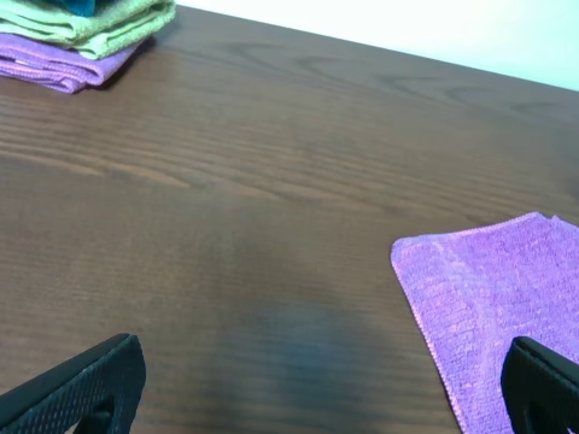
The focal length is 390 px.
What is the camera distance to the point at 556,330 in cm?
27.5

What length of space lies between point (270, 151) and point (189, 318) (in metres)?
0.178

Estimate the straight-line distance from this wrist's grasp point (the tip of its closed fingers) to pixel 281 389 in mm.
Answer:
141

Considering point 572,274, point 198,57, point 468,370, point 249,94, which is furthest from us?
point 198,57

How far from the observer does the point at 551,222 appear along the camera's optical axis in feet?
1.173

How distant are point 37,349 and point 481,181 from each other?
38.8cm

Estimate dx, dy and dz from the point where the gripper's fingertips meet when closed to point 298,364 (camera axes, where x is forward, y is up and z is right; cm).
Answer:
(13.6, -5.4, -0.1)

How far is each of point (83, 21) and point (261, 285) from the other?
0.288m

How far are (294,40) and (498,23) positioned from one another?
1.015 feet

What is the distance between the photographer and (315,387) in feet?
0.735

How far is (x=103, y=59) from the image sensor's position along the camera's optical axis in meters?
0.376

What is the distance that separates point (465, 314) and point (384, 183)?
13.9 centimetres

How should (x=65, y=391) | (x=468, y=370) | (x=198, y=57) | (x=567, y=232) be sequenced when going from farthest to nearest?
(x=198, y=57) → (x=567, y=232) → (x=468, y=370) → (x=65, y=391)

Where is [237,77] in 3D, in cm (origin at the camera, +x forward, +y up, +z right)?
(44.4, 15.6, -5.8)

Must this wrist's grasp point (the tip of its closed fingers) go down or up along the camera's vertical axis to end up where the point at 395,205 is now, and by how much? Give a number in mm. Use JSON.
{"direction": "up", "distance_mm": 44}

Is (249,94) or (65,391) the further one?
(249,94)

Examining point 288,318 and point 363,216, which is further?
point 363,216

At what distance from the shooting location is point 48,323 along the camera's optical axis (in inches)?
8.95

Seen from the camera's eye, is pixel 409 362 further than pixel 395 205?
No

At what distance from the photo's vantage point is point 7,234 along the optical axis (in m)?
0.262

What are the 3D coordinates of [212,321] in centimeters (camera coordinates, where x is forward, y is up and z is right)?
(24.2, -6.4, -4.6)

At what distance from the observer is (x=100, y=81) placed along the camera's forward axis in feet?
1.212

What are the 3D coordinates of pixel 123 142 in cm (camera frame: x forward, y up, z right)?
(33.9, 6.2, -13.8)

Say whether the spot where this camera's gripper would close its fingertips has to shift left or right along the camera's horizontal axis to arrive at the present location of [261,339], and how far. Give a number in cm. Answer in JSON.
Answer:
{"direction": "left", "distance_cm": 2.3}

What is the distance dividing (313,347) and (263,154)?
185mm

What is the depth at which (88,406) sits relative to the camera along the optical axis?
0.078m

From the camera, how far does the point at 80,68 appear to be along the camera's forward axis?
367 mm
